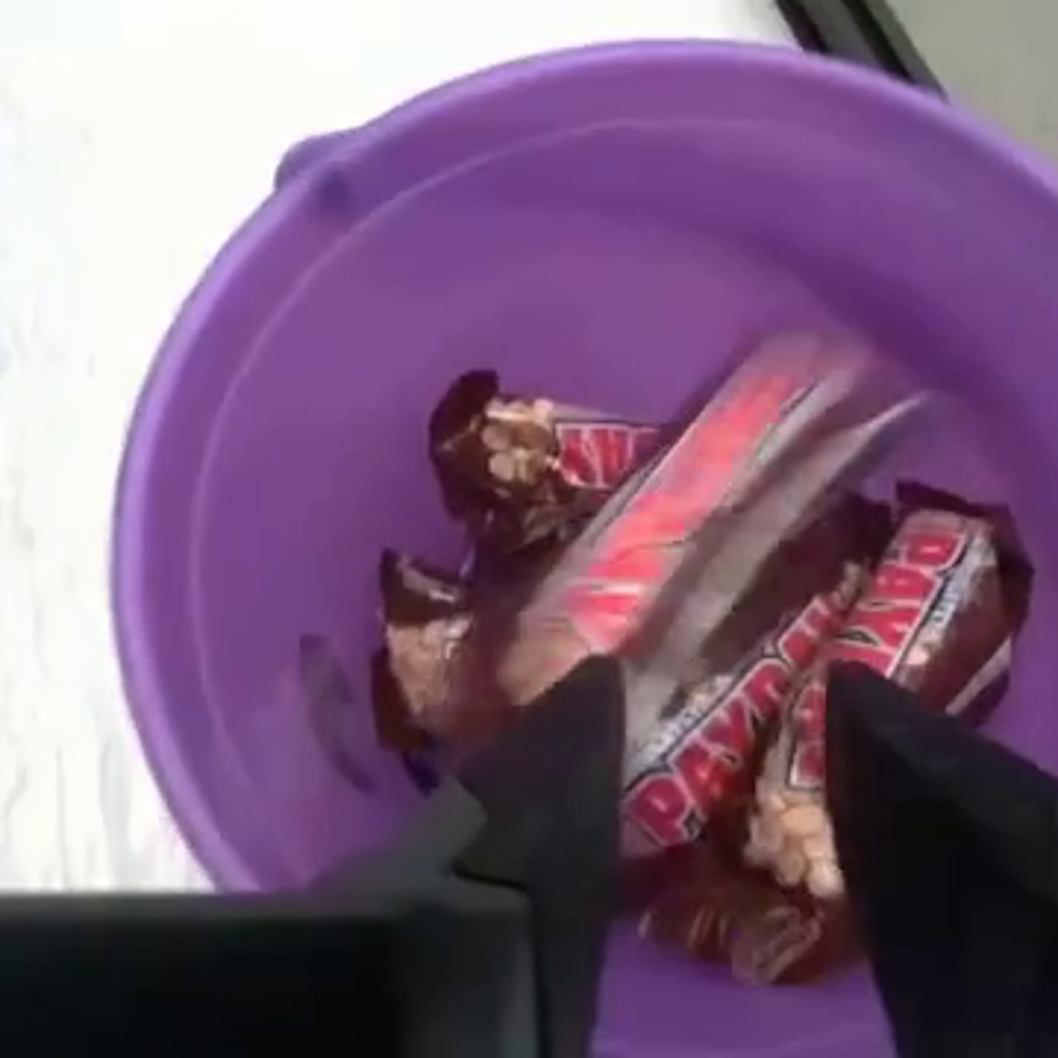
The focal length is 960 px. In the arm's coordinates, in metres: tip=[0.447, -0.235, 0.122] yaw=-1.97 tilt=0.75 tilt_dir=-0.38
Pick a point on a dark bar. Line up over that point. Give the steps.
Dark bar: at (709, 530)
Where the gripper would land: (714, 759)
Error right in the image ≈ 0.000 m
Error up in the image ≈ 0.038 m
Image right, in the arm's axes = (cos(yaw), sin(yaw)) = (cos(-1.97), sin(-1.97)) = (-0.389, -0.921)
Image up, in the arm's axes = (-sin(yaw), cos(yaw)) = (0.921, -0.389)
Move = error right × image right + error up × image up = 0.000 × (-0.389, -0.921) + 0.038 × (0.921, -0.389) = (0.035, -0.015) m
New position = tip + move = (0.447, -0.235) + (0.035, -0.015) = (0.482, -0.250) m
Length of the move = √(0.035² + (-0.015)²) = 0.038 m
Lined up before moving (within 0.02 m)? 0.038 ≥ 0.02, so no
